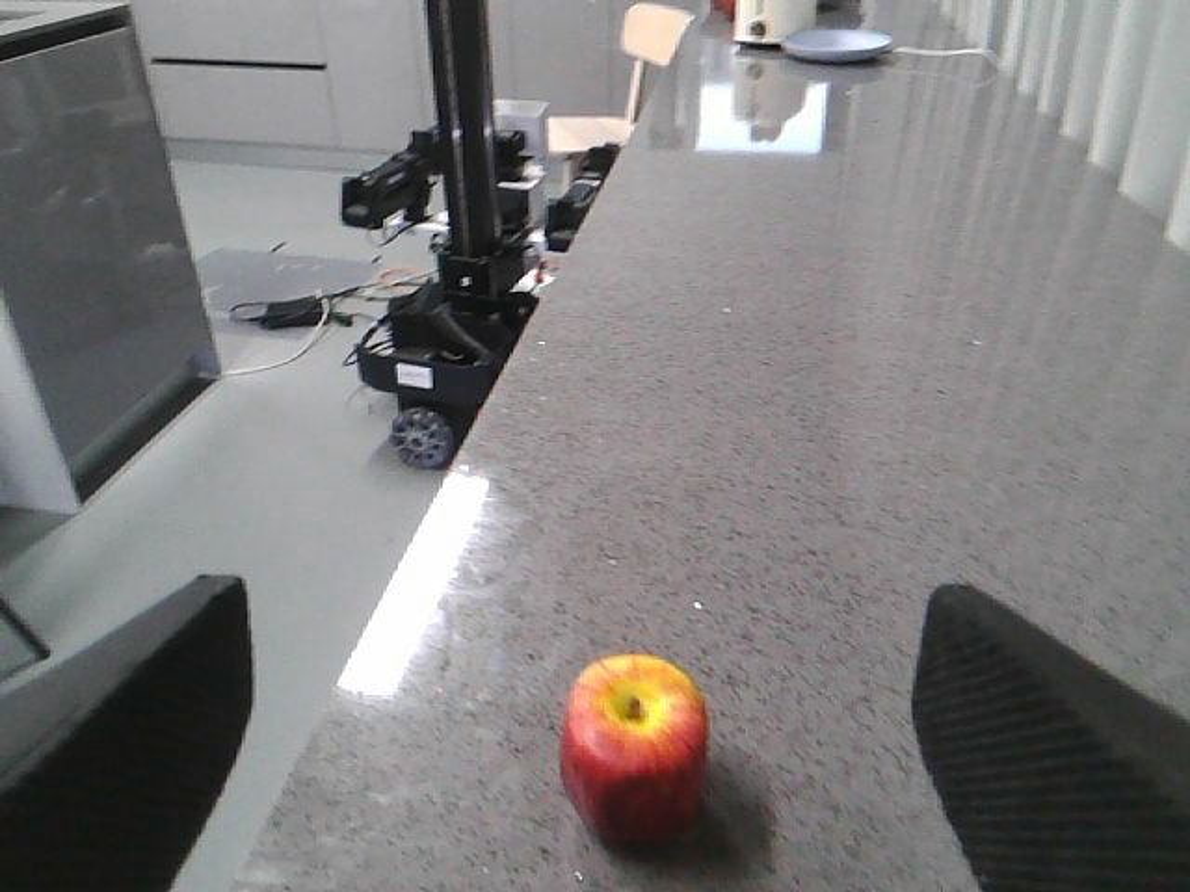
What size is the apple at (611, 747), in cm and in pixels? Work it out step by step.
True size ≈ 6.0 cm
Endpoints: (561, 744), (706, 754)
Size in pixels = √((706 − 561)² + (754 − 744)²) = 145 px
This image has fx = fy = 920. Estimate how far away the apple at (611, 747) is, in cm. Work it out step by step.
Depth = focal length × true size / size in pixels = 920 × 6.0 / 145 = 38.1 cm
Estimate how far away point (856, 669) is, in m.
0.489
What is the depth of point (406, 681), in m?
0.486
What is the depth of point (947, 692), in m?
0.109
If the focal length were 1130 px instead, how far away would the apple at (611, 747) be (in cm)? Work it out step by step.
Depth = focal length × true size / size in pixels = 1130 × 6.0 / 145 = 46.8 cm
